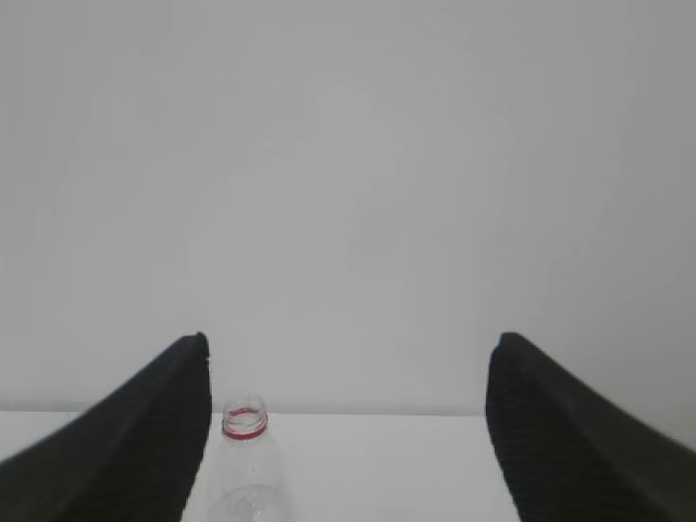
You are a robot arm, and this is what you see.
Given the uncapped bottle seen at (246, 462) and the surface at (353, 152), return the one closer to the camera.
It's the uncapped bottle seen at (246, 462).
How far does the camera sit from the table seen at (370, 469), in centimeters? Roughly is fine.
Approximately 62 centimeters.
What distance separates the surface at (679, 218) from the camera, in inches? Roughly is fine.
Roughly 24 inches from the viewpoint.
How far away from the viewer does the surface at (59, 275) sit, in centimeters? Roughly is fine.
It's 64 centimeters away.
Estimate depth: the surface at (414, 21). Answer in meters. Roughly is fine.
The surface at (414, 21) sits about 0.55 meters away.
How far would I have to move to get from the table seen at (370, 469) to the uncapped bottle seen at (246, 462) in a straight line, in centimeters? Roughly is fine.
~30 centimeters
